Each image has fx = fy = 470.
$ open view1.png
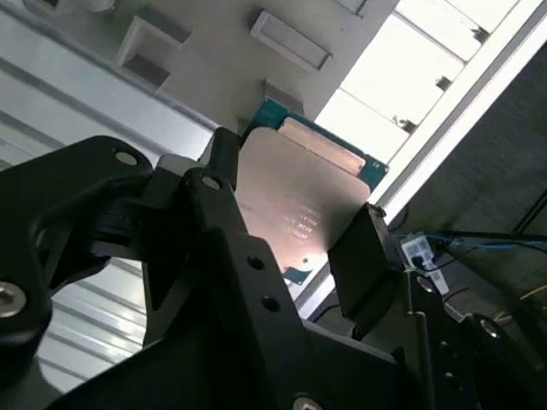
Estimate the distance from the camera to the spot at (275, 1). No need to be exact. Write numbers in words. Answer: three hundred fourteen millimetres
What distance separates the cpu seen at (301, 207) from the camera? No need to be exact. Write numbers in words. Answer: one hundred forty-six millimetres
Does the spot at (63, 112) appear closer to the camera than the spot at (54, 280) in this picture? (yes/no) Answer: no
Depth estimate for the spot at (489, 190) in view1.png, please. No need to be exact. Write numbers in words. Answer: one thousand two hundred ninety-seven millimetres
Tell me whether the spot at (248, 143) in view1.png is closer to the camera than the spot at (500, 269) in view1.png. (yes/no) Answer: yes
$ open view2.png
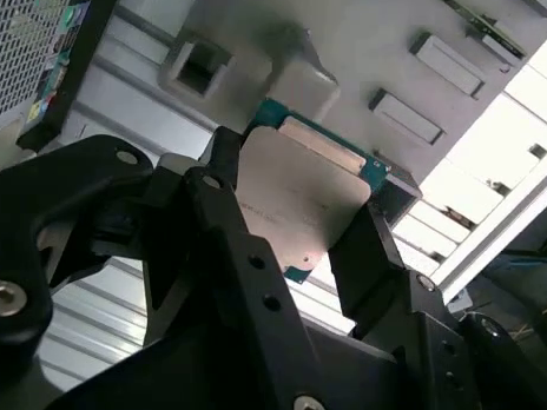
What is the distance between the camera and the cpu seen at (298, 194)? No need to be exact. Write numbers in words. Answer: one hundred forty-four millimetres
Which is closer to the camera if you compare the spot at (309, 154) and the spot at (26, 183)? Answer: the spot at (26, 183)
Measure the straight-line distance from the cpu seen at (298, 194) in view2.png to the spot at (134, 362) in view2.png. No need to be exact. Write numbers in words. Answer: eighty-seven millimetres
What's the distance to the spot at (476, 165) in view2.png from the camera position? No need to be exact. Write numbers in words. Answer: three hundred seventy-eight millimetres
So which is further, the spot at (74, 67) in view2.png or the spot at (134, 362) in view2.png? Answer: the spot at (74, 67) in view2.png
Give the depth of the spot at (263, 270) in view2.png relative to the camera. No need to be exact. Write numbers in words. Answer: eighty-four millimetres
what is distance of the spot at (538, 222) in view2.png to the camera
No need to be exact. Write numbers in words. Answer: one thousand three hundred thirty millimetres
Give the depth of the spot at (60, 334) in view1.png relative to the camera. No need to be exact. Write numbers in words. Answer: four hundred fifty-seven millimetres
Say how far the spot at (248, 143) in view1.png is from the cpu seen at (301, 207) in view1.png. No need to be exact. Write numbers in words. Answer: twenty-seven millimetres
